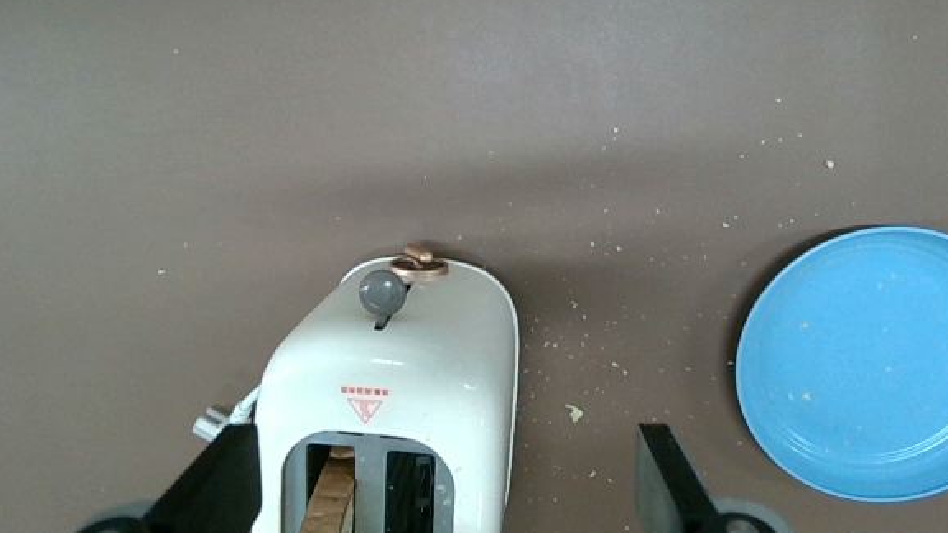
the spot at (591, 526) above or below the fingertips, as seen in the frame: below
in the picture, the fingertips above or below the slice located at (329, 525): above
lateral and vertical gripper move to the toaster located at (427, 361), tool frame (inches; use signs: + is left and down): (+0.8, +1.3)
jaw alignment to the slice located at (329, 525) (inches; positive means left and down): (+2.6, +4.1)
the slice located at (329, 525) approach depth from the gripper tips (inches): 4.9
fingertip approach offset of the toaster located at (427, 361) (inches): 5.8
